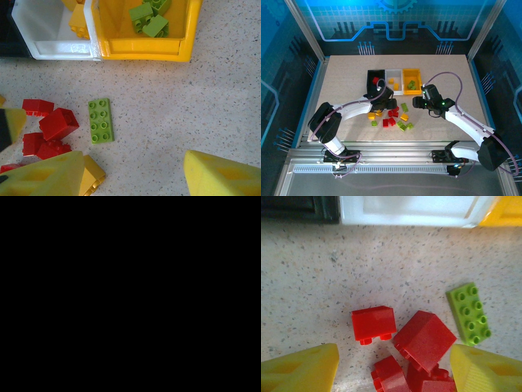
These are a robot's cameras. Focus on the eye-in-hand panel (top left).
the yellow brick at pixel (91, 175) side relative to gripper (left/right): left
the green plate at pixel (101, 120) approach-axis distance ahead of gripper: 12.4 cm
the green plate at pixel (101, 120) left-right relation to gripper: left
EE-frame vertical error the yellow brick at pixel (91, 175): 9.9 cm down
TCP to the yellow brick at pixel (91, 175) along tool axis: 6.6 cm
